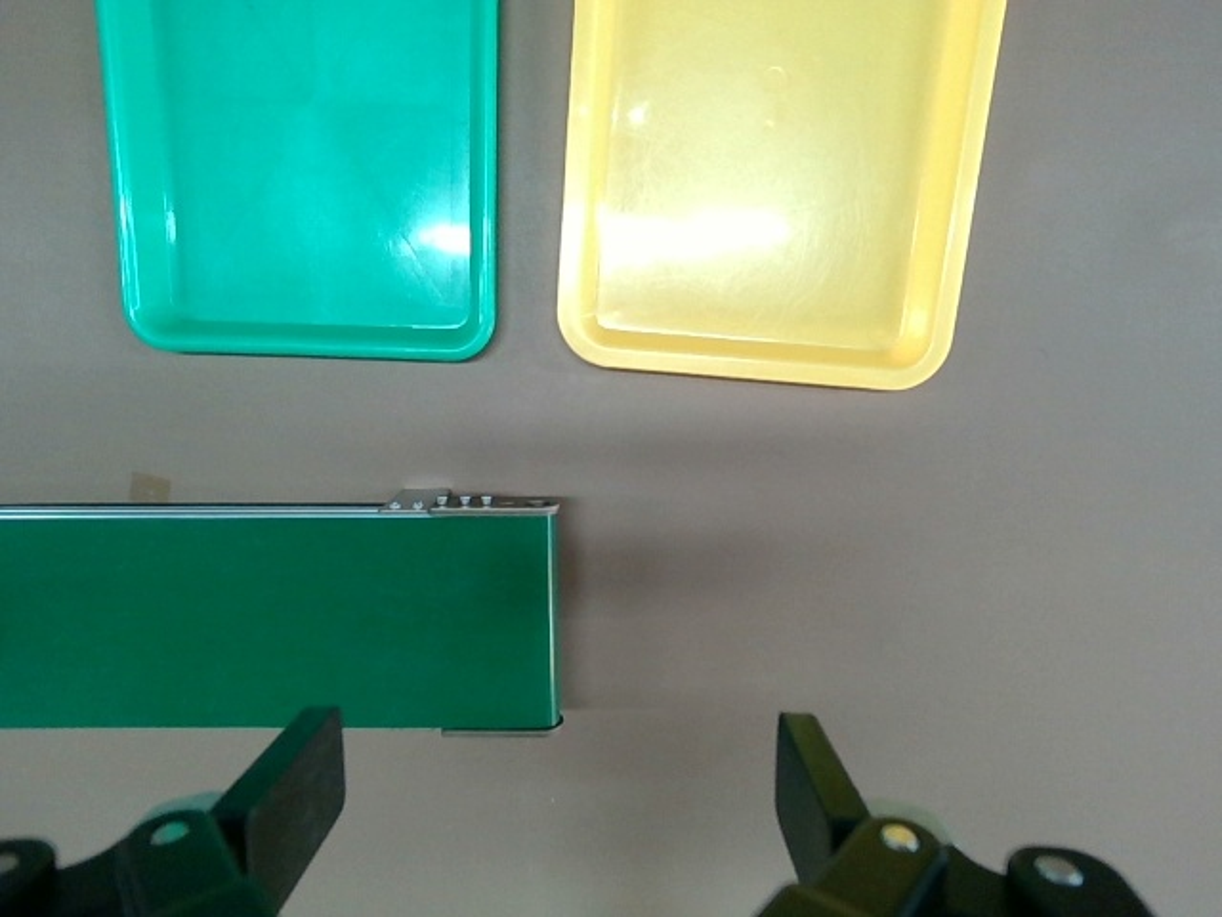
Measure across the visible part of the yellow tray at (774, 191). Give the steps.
Actual span: about 26.7 cm
Opposite edges: (565, 174), (973, 197)
Span in the image = sqrt((973 - 565)^2 + (197 - 174)^2) = 409 px
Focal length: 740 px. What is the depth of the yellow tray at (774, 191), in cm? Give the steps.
Depth = focal length * actual span / span in the image = 740 * 26.7 / 409 = 48.3 cm
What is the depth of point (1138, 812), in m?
0.583
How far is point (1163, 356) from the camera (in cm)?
51.9
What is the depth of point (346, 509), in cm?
48.5
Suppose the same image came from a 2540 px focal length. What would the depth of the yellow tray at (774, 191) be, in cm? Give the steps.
Depth = focal length * actual span / span in the image = 2540 * 26.7 / 409 = 165.8 cm
